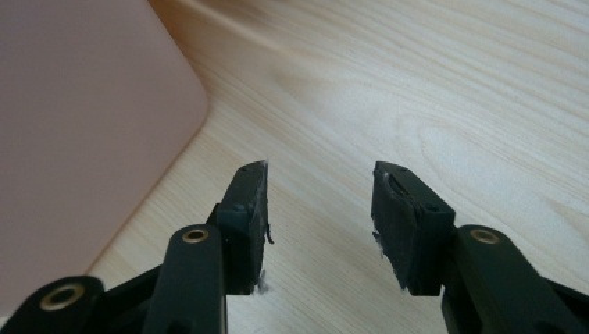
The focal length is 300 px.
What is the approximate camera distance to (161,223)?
164 mm

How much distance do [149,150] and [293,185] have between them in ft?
0.251

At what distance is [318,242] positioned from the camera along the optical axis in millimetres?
153

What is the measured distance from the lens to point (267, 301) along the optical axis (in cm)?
14.7

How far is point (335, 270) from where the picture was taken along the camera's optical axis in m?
0.148

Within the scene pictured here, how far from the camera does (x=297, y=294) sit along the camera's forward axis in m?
0.147

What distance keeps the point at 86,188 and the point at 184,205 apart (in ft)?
0.154

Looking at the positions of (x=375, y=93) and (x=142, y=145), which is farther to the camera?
(x=375, y=93)

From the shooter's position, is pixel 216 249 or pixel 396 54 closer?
pixel 216 249

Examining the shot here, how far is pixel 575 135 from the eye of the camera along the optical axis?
0.154 m

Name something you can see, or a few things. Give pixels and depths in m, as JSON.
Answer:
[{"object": "pink box wall", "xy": [77, 105], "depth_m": 0.114}]

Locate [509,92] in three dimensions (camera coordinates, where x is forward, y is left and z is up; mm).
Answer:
(164, -118, 41)

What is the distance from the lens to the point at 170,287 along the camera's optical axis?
55 millimetres

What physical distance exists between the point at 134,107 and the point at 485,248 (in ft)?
0.459

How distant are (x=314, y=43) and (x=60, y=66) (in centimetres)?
13.2

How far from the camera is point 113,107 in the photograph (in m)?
0.126

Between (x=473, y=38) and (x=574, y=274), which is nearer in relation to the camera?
(x=574, y=274)

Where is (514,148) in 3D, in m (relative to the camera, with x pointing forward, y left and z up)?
(0.155, -0.114, 0.010)
